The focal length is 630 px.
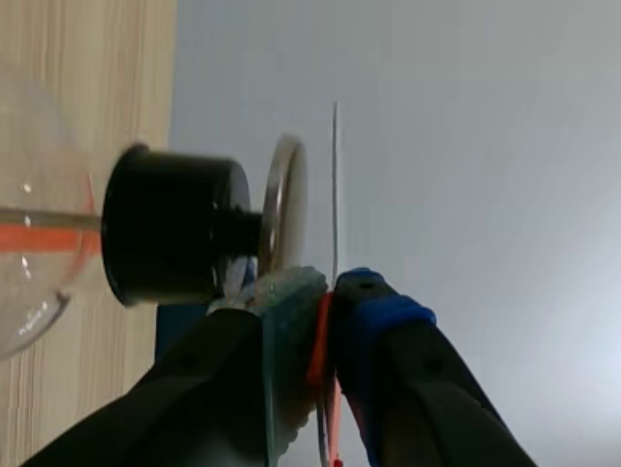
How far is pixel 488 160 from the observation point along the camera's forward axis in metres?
1.199

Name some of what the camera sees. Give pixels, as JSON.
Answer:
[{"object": "metal cap", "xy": [287, 201]}, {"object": "thin disc", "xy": [336, 185]}]

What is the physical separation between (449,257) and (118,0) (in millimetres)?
1116

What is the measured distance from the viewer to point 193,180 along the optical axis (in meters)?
0.143

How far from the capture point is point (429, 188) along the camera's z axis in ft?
4.167

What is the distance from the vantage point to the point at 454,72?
1054mm

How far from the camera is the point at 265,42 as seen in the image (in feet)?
3.402

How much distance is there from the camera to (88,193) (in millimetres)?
401

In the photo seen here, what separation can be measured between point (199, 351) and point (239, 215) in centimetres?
6.0

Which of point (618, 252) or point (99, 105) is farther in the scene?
point (618, 252)

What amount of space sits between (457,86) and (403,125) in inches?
4.87

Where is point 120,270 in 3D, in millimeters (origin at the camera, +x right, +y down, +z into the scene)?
(-41, 8, 142)

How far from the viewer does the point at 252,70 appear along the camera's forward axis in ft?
3.542

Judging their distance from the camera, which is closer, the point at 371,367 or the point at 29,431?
the point at 371,367

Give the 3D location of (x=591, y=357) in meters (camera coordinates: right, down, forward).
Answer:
(0.834, 0.368, 1.750)

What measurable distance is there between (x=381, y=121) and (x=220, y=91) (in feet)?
0.939

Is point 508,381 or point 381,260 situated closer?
point 381,260

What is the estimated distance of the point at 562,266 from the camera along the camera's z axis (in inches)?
56.28
